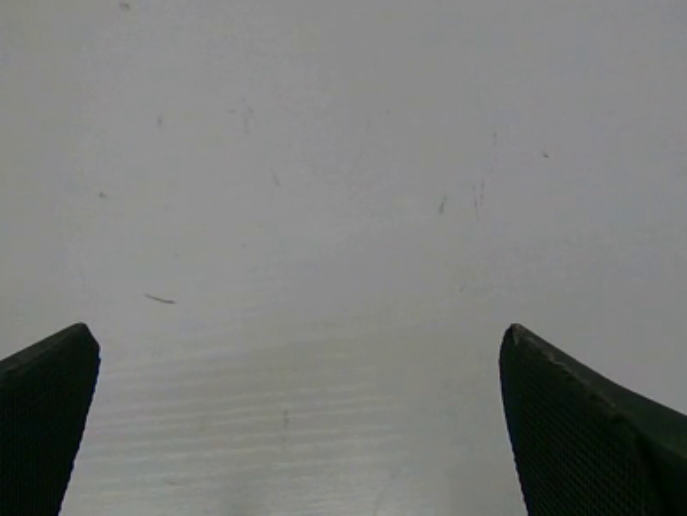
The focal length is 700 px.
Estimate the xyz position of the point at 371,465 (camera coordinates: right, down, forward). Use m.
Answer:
(0.009, 0.066, 0.222)

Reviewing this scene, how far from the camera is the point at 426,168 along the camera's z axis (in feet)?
0.910

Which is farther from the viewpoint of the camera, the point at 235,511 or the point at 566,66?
the point at 566,66

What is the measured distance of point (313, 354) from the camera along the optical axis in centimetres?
24.1

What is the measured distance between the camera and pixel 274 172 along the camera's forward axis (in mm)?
279

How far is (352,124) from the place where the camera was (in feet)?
0.951

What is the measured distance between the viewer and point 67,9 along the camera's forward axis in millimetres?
331

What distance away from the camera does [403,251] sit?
0.851 feet

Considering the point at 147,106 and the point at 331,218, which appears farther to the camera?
the point at 147,106

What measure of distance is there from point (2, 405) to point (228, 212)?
17.2 centimetres

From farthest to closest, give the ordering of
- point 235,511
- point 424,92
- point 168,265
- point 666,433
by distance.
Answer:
point 424,92 → point 168,265 → point 235,511 → point 666,433

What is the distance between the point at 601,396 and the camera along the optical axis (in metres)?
0.102

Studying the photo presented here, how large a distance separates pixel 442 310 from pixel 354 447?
5.8 centimetres

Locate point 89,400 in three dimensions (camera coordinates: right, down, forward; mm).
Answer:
(-53, 30, 142)

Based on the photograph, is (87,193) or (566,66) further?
(566,66)

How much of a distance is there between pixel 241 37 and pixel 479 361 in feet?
0.600

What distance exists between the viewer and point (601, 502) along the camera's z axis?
3.69 inches

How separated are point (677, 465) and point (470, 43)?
26.3 centimetres

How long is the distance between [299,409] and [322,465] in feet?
0.066

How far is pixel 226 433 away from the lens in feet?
0.748

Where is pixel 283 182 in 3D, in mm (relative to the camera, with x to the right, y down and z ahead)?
(-24, -30, 276)

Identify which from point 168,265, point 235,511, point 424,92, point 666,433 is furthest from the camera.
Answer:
point 424,92
